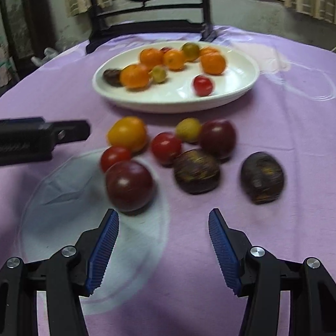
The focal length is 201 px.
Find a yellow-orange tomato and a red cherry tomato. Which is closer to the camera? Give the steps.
Yellow-orange tomato: pixel (127, 133), depth ~ 19.0 cm
Red cherry tomato: pixel (202, 86), depth ~ 23.9 cm
Compare the depths: 19.0 < 23.9
Closer to the camera: yellow-orange tomato
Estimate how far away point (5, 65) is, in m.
1.217
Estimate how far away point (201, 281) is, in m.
0.122
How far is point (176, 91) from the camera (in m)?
0.271
